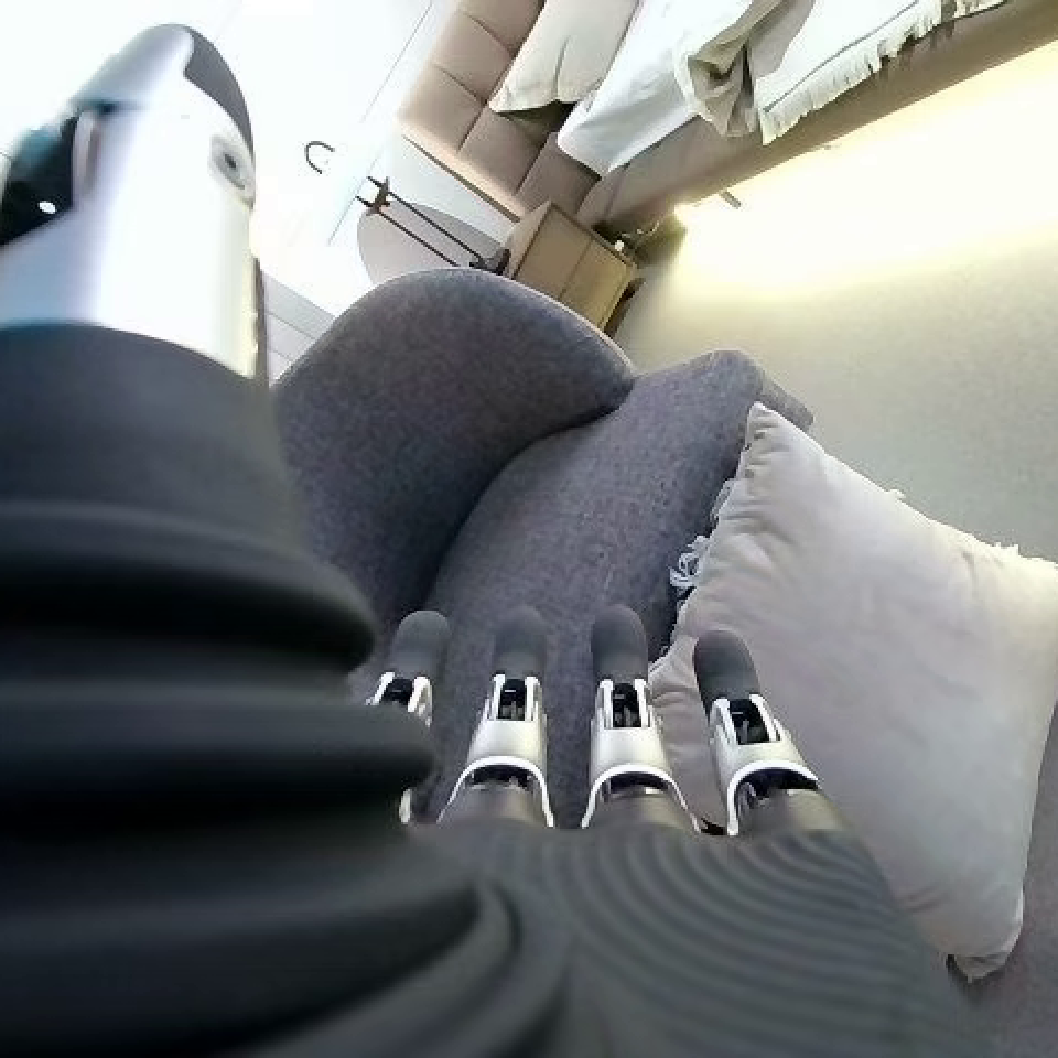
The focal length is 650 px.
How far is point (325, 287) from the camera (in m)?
1.937
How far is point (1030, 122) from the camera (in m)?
0.940
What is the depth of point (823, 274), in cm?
126.3
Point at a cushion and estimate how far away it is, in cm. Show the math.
Location: (882, 660)
Endpoints: (689, 595), (1037, 786)
Size in the image = √((1037 - 689)² + (786 - 595)²) = 397 px
Actual size ≈ 36.4 cm
Distance = focal length × actual size / size in the image = 650 × 36.4 / 397 = 59.6 cm
